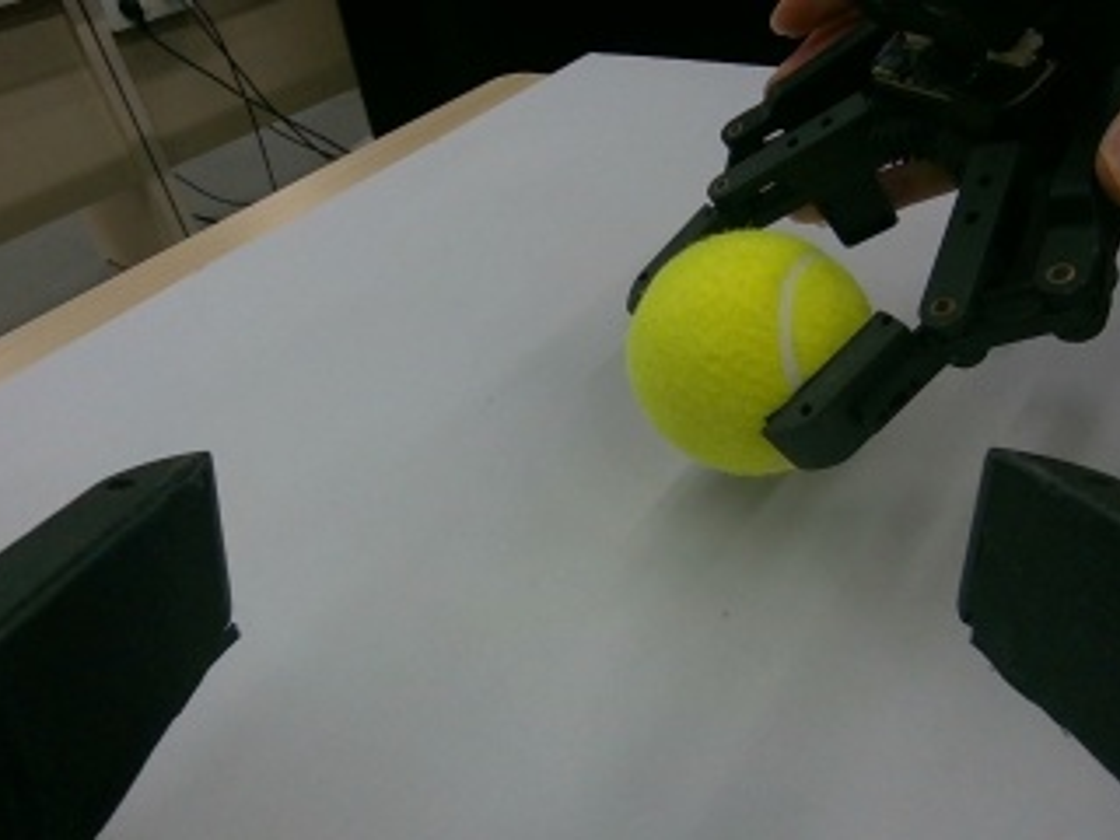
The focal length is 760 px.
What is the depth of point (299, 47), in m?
1.314
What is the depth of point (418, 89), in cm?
127.7
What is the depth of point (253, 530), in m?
0.276
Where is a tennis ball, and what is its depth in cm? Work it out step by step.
Location: (750, 309)
Opposite edges: (683, 450), (791, 234)
Apparent size = √((791 - 683)² + (450 - 234)²) = 241 px
Actual size ≈ 6.4 cm
Depth = focal length × actual size / apparent size = 760 × 6.4 / 241 = 20.2 cm
